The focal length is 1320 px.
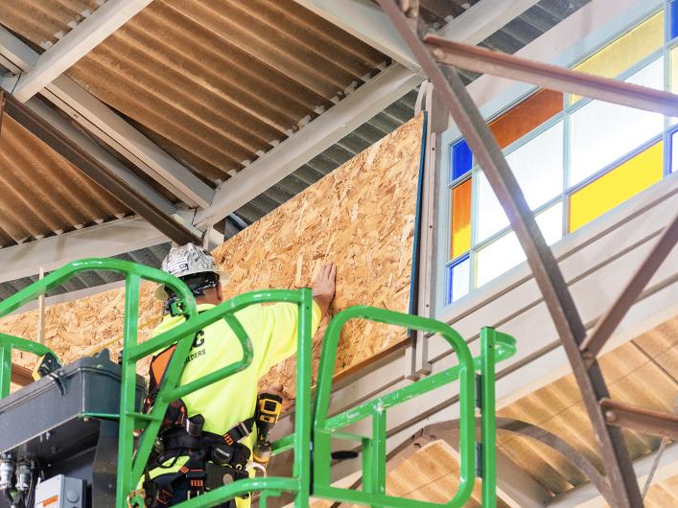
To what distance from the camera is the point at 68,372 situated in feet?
24.0

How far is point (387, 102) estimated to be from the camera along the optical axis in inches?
458

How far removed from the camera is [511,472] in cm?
926

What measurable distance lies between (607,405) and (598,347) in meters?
0.31

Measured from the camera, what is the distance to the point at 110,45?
39.5 ft

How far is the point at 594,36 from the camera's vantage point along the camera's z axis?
29.0 ft

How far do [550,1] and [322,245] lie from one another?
3048 mm

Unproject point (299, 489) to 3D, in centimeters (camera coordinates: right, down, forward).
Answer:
(-20, 117, 654)

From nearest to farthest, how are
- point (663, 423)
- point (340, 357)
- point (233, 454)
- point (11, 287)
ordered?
point (663, 423)
point (233, 454)
point (340, 357)
point (11, 287)

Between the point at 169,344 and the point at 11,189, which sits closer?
the point at 169,344

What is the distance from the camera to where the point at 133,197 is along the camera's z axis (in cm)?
1292

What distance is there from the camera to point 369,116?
11872 mm

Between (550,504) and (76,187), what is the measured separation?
6.57 meters

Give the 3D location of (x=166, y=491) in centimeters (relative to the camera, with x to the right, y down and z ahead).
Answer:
(-103, 142, 786)

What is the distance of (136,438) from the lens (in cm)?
800

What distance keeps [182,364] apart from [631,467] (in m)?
2.63

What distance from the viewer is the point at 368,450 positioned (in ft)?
26.2

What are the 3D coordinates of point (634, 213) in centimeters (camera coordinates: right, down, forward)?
(176, -24, 786)

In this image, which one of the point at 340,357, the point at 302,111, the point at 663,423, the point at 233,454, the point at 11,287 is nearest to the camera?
the point at 663,423

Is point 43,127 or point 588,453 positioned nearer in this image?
point 588,453

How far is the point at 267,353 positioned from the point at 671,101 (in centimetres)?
330

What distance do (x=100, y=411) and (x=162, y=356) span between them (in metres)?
1.34

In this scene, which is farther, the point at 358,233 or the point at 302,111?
the point at 302,111
